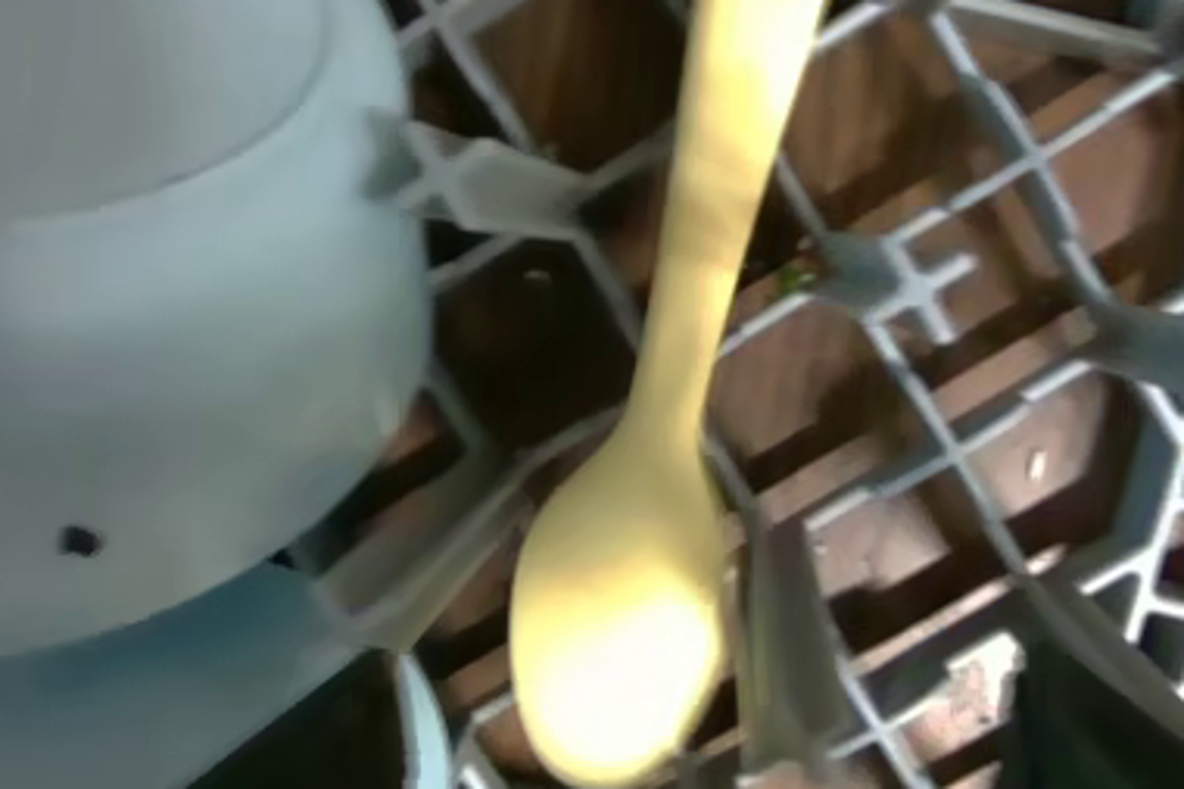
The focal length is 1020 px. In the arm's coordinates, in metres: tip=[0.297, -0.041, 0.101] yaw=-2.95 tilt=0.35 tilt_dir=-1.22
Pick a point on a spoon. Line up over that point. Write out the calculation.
Spoon: pixel (618, 590)
Spot straight below the gripper: (716, 532)
Error right in the picture: about -0.016 m
Error up in the picture: about -0.009 m
Picture right, in the arm's axes = (cos(yaw), sin(yaw)) = (cos(-2.95), sin(-2.95)) = (-0.982, -0.190)
Picture up, in the arm's axes = (-sin(yaw), cos(yaw)) = (0.190, -0.982)
Move = error right * picture right + error up * picture up = -0.016 * (-0.982, -0.190) + (-0.009) * (0.190, -0.982) = (0.014, 0.012) m
Target = tip + move = (0.297, -0.041) + (0.014, 0.012) = (0.311, -0.029) m
Distance to move = sqrt(0.014^2 + 0.012^2) = 0.018 m
Already lined up (within 0.02 m)? 0.018 < 0.02, so yes
